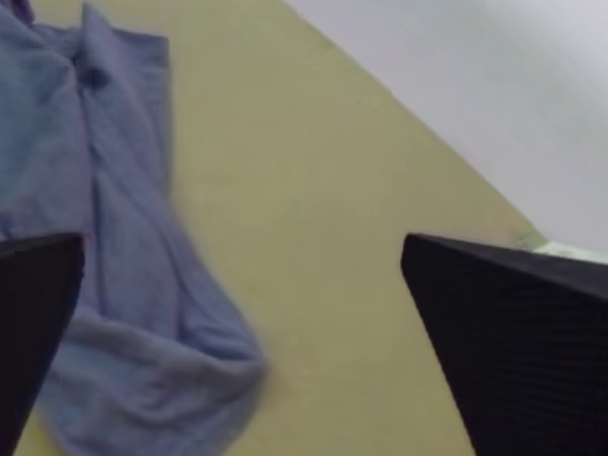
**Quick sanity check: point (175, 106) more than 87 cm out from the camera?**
No.

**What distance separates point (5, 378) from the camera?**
Point (5, 378) sits about 7.1 cm away.

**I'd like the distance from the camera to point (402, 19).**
It's 57.2 cm away.

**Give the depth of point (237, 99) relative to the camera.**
Estimated at 41.8 cm.

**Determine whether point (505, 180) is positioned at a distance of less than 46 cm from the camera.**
No.

